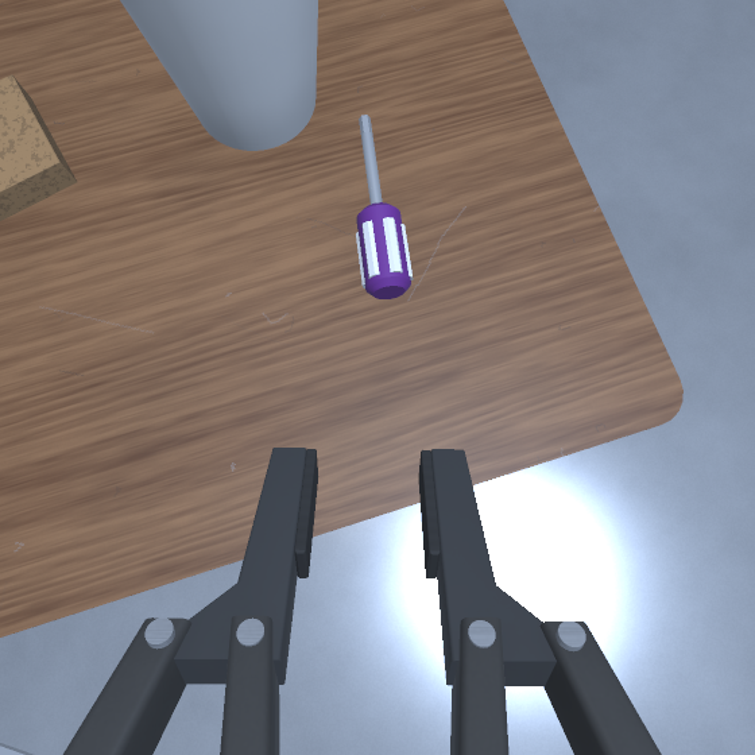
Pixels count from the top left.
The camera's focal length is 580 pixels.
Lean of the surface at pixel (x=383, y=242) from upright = 81 deg
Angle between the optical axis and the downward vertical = 15 deg
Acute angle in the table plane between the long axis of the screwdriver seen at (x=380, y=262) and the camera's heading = 6 deg
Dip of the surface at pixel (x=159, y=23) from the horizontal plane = 83 deg
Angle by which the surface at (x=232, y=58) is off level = 83 deg
